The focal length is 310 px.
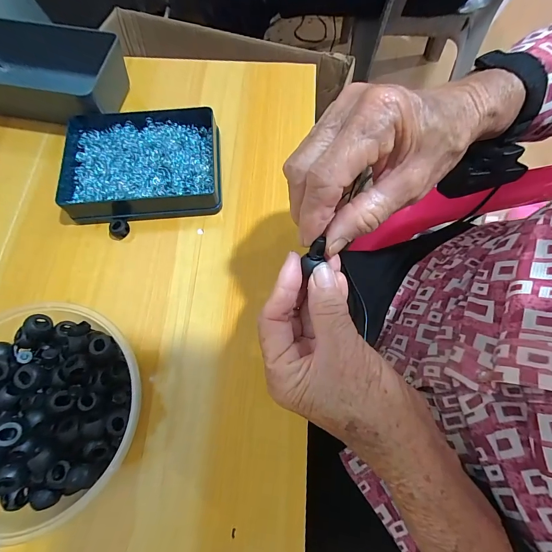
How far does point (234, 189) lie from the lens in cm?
32.8

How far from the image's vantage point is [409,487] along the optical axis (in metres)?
0.160

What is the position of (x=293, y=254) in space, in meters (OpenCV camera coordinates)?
(0.011, -0.013, 0.199)

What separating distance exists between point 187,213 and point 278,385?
0.203 m

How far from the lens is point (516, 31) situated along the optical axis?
1.346 m

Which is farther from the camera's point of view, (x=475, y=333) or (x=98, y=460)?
(x=475, y=333)

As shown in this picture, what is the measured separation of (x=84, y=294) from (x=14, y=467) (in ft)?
0.444

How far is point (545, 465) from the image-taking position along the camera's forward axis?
0.169 metres

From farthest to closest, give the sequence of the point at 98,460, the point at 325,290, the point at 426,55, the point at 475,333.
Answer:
the point at 426,55 → the point at 475,333 → the point at 98,460 → the point at 325,290

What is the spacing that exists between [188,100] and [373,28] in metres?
0.589

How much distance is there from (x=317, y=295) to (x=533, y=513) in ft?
0.583

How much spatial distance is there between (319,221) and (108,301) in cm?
21.1

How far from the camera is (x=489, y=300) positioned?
23.7 cm

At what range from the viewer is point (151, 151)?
321 millimetres

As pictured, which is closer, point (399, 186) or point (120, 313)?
point (399, 186)

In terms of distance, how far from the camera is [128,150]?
0.320m

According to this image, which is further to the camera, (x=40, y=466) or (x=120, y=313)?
(x=120, y=313)

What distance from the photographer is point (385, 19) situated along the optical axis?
2.161ft

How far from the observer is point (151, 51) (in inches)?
28.79

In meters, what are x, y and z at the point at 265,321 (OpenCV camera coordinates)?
(-0.006, 0.028, 0.191)

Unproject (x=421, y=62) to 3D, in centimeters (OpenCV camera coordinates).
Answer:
(52.2, -76.6, 112.6)

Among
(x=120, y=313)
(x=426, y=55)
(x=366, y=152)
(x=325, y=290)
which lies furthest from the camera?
(x=426, y=55)

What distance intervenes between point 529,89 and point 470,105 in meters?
0.061
